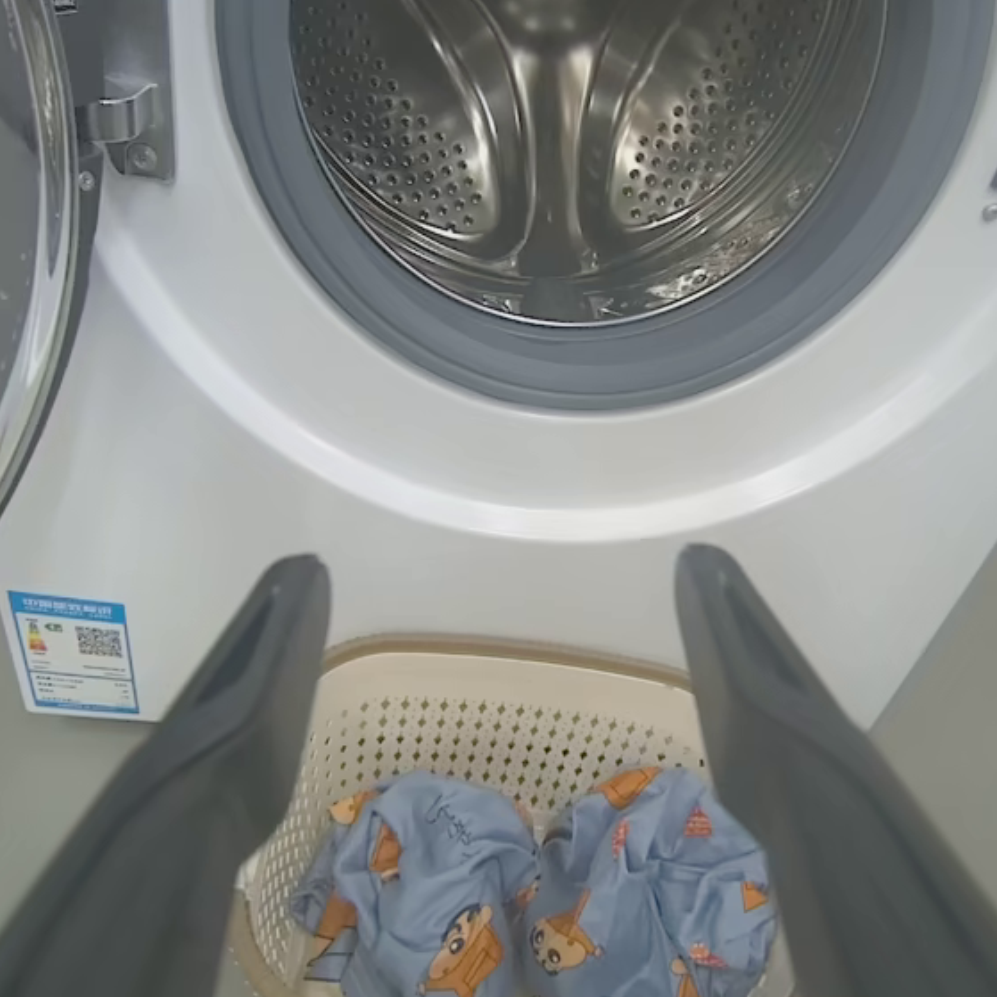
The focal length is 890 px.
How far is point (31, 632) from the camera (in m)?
0.524
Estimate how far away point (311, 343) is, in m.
0.437
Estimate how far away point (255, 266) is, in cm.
41.0
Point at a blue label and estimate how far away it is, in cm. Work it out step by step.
Location: (70, 653)
Edges: (19, 662), (129, 646)
Apparent span = sqrt((129 - 19)**2 + (662 - 646)**2) = 111 px
Real span ~ 7.0 cm
Depth = focal length * real span / apparent span = 890 * 7.0 / 111 = 56.1 cm
